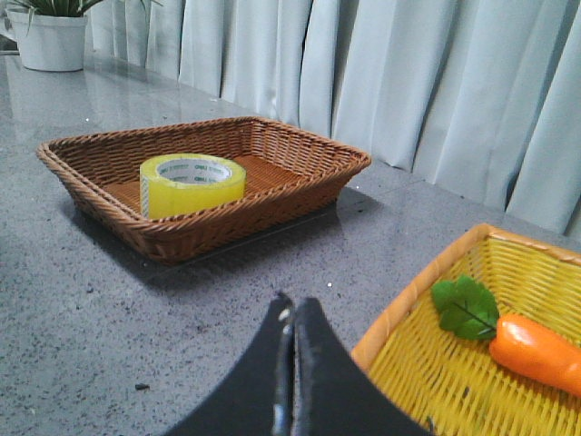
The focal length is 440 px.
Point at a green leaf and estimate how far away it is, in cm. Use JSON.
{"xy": [465, 304], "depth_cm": 34.7}
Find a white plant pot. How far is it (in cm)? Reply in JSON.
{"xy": [51, 45], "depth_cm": 107.6}
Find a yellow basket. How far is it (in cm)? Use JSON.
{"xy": [442, 379], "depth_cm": 31.7}
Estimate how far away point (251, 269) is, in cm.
43.2
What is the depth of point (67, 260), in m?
0.410
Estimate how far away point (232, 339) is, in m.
0.342
